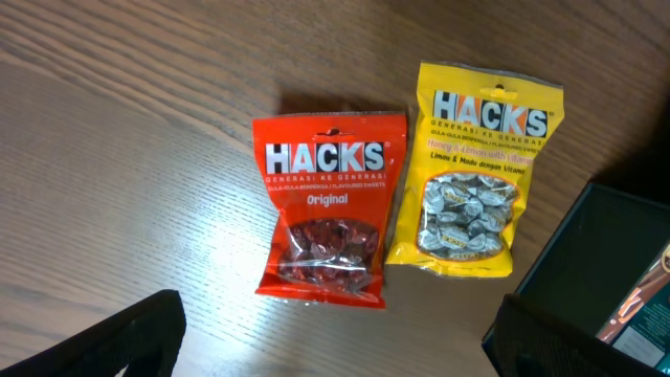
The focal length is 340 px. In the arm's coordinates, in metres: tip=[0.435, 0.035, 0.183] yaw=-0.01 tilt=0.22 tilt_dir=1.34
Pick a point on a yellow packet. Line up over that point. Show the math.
Yellow packet: at (489, 119)
Where the gripper would land: (325, 181)
Error right in the picture ~ 0.123 m
Error up in the picture ~ 0.046 m
Picture right, in the arm's axes = (cos(yaw), sin(yaw)) = (cos(-0.01), sin(-0.01)) = (1.000, -0.010)
Picture up, in the arm's axes = (-sin(yaw), cos(yaw)) = (0.010, 1.000)
Move = error right * picture right + error up * picture up = 0.123 * (1.000, -0.010) + 0.046 * (0.010, 1.000) = (0.123, 0.045) m
Target = tip + move = (0.435, 0.035) + (0.123, 0.045) = (0.558, 0.080) m
Distance to move = sqrt(0.123**2 + 0.045**2) = 0.131 m
Already lined up (within 0.02 m)? 0.131 >= 0.02, so no
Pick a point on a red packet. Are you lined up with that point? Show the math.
Red packet: at (329, 156)
Where the gripper would land: (325, 181)
Error right in the picture ~ 0.003 m
Error up in the picture ~ 0.018 m
Picture right, in the arm's axes = (cos(yaw), sin(yaw)) = (cos(-0.01), sin(-0.01)) = (1.000, -0.010)
Picture up, in the arm's axes = (-sin(yaw), cos(yaw)) = (0.010, 1.000)
Move = error right * picture right + error up * picture up = 0.003 * (1.000, -0.010) + 0.018 * (0.010, 1.000) = (0.003, 0.018) m
Target = tip + move = (0.435, 0.035) + (0.003, 0.018) = (0.438, 0.053) m
Distance to move = sqrt(0.003**2 + 0.018**2) = 0.018 m
Lined up (within 0.02 m)? 0.018 < 0.02, so yes
